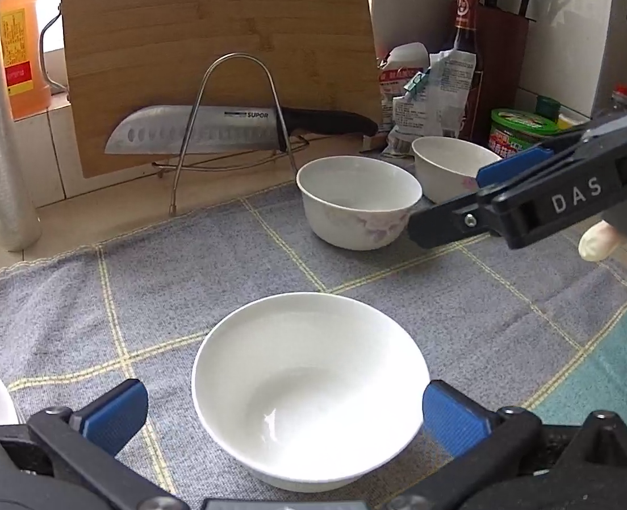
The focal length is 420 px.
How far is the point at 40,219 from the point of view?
392 mm

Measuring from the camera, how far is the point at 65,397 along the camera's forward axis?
0.712ft

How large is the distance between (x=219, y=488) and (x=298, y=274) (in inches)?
7.22

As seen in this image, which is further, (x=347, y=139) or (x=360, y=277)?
(x=347, y=139)

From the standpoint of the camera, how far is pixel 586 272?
37.0 cm

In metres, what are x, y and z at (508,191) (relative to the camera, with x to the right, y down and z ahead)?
(0.068, -0.023, 0.137)

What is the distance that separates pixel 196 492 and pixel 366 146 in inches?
18.87

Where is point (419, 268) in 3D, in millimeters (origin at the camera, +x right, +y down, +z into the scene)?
(91, 10, 355)

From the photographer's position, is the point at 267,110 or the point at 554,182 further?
the point at 267,110

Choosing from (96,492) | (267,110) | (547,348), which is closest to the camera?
(96,492)

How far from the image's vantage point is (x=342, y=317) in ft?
0.76

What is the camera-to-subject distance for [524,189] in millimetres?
127

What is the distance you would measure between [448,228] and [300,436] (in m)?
0.13

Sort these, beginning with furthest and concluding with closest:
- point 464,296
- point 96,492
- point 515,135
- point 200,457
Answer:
point 515,135 → point 464,296 → point 200,457 → point 96,492

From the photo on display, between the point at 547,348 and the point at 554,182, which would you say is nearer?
the point at 554,182

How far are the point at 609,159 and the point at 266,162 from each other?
42.8 centimetres

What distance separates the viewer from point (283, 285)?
1.063ft

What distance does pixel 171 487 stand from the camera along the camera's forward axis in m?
0.18

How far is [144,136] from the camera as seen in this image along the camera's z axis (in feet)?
1.19

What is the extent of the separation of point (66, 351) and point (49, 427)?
0.667 feet

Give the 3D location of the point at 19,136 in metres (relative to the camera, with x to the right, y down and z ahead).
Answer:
(-0.310, -0.133, 0.359)

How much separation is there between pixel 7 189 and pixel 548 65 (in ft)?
2.48

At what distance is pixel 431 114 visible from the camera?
534 mm
